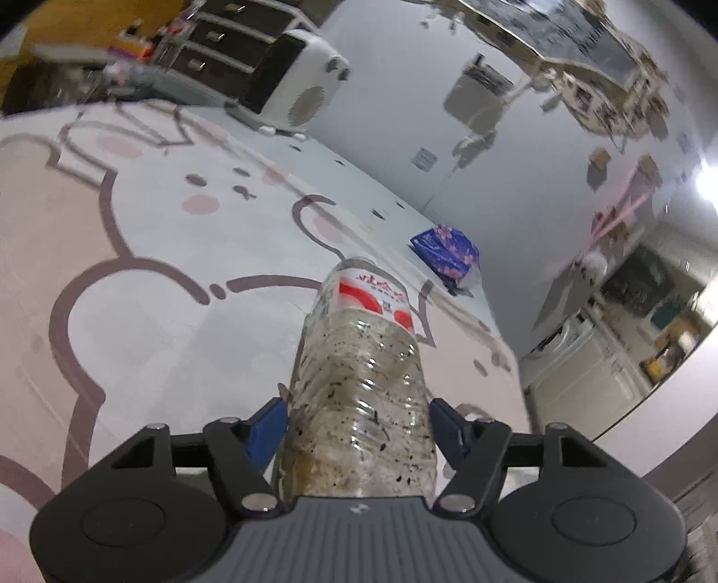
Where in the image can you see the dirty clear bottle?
(364, 386)

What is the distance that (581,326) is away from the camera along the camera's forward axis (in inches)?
89.81

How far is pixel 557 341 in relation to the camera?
8.101ft

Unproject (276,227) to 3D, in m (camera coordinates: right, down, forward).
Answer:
(-0.081, -0.100, 0.318)

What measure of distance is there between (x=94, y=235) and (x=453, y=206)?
893 millimetres

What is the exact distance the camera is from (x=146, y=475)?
0.208 ft

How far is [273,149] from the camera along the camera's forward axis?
1.788 feet

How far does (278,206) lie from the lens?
354 mm

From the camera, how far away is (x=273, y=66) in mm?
484

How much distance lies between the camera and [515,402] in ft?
1.22

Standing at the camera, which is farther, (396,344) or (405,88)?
(405,88)

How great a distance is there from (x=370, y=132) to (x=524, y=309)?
0.71 m

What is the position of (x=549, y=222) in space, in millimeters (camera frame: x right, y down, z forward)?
(557, -307, 832)

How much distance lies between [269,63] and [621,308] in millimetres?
3354

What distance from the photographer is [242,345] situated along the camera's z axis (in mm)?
192

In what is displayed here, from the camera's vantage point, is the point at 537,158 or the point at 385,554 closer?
the point at 385,554

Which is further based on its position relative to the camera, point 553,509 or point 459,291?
point 459,291

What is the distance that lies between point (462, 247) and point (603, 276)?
2.036ft
